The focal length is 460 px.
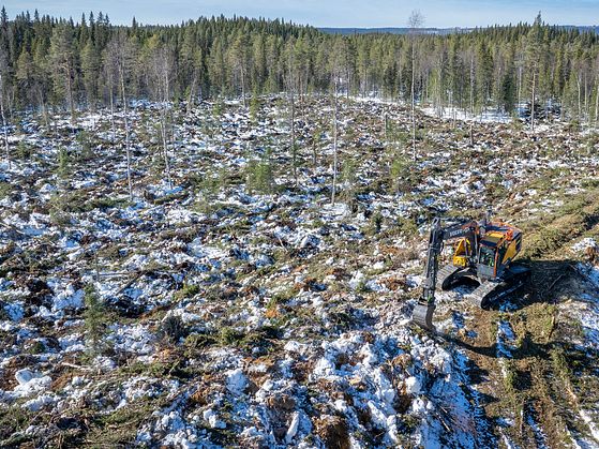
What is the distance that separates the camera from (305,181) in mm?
34250

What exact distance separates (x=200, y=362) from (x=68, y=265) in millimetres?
12836

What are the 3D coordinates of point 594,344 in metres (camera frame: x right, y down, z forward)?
(8.64, 3.52, 13.28)

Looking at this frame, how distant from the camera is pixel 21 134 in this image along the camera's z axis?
45368 millimetres

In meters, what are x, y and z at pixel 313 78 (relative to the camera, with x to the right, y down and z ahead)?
(2.26, -23.35, 73.90)

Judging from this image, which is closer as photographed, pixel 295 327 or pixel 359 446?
pixel 359 446

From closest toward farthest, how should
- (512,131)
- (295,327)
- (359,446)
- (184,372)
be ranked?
(359,446) → (184,372) → (295,327) → (512,131)

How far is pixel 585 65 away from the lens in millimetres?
59392

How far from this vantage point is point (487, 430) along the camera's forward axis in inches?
426

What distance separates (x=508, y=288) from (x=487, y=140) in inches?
1351

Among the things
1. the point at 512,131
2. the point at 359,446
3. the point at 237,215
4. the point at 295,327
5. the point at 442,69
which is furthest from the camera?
the point at 442,69

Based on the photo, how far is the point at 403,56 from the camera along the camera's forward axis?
238 ft

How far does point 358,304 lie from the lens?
51.6 ft

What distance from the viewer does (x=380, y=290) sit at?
16764 millimetres

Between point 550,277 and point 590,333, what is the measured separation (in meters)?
3.22

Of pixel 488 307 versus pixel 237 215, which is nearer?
pixel 488 307

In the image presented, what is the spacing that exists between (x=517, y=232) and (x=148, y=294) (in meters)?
14.7

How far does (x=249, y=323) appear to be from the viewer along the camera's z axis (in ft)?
50.3

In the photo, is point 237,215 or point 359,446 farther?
point 237,215

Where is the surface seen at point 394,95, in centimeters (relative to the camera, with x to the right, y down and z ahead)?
(1599, -2153, 7681)

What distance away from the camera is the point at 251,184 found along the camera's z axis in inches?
1246

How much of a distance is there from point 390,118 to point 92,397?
168 ft

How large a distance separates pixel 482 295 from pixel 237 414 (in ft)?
29.4
